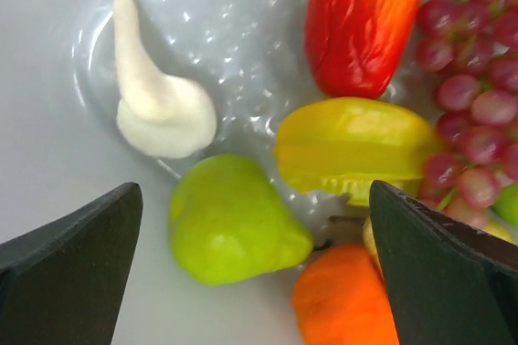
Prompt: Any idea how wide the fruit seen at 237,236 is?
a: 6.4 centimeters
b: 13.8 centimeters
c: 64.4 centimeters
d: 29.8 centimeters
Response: a: 6.4 centimeters

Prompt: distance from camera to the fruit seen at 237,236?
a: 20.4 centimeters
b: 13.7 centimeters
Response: a: 20.4 centimeters

